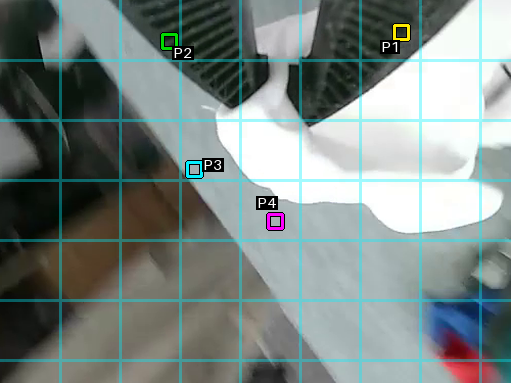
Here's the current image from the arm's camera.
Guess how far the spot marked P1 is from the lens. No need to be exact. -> Close to 91 mm.
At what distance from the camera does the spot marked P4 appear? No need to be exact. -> Close to 499 mm.
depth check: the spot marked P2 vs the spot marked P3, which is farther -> The spot marked P3, I'd say.
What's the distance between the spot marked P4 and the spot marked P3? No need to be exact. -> roughly 105 mm
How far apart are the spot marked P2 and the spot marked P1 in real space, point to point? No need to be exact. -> The distance is about 46 mm.
